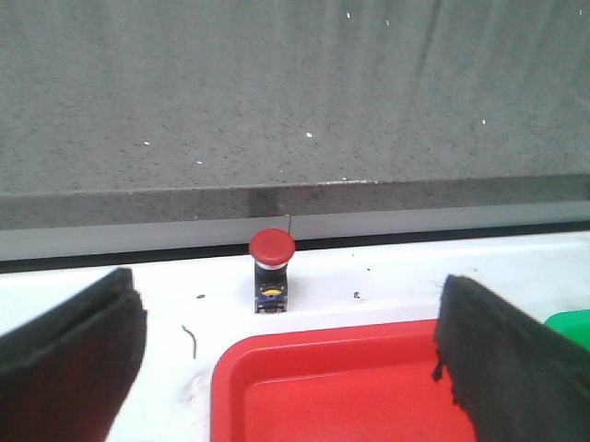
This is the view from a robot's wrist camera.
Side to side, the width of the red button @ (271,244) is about 3.7cm.
